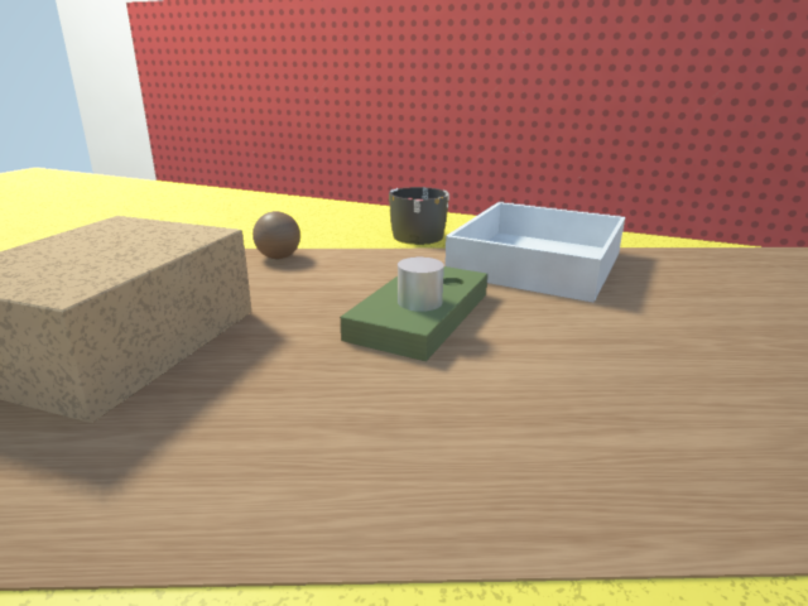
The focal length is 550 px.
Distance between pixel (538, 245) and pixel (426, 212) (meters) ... 0.10
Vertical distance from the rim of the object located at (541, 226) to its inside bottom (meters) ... 0.03
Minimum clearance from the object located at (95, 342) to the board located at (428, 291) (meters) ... 0.07
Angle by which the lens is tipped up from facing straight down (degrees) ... 66
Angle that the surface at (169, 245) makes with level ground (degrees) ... 0
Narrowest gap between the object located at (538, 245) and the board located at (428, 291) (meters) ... 0.02
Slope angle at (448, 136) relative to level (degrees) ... 90
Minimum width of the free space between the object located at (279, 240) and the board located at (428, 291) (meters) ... 0.11
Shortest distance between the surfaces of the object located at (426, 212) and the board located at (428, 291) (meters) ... 0.09
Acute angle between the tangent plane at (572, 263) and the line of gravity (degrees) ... 1
